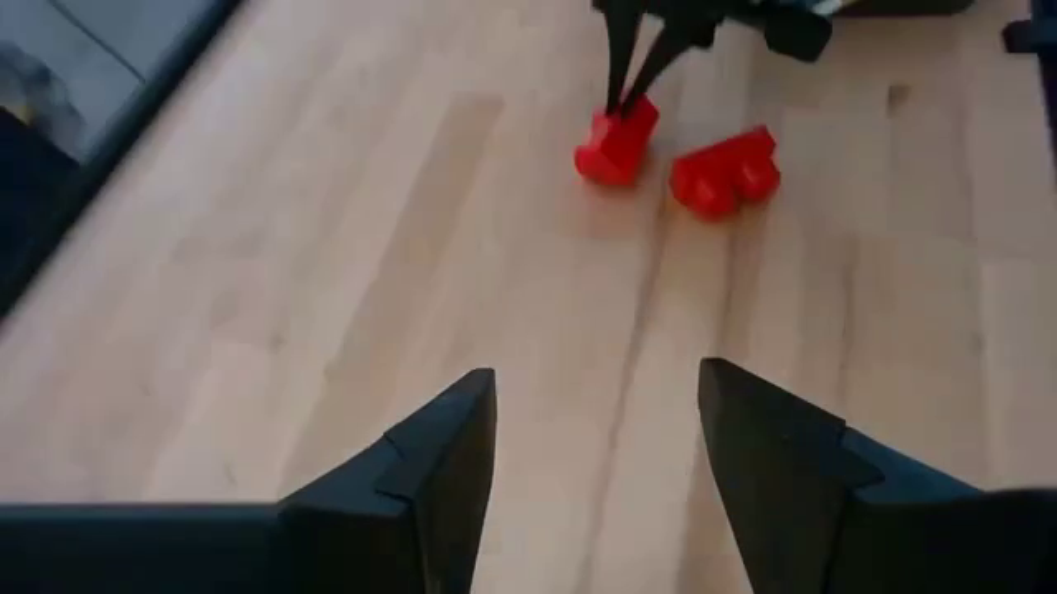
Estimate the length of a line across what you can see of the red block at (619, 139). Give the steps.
True size ≈ 3.9 cm
Opposite edges: (592, 129), (644, 149)
Size in the image = sqrt((644 - 592)^2 + (149 - 129)^2) = 56 px
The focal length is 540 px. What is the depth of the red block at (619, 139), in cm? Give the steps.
Depth = focal length * true size / size in the image = 540 * 3.9 / 56 = 37.6 cm
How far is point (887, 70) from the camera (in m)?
0.398
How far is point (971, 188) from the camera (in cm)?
34.4
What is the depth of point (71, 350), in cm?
39.3
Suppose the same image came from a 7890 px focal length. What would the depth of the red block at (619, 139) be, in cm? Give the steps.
Depth = focal length * true size / size in the image = 7890 * 3.9 / 56 = 549.5 cm
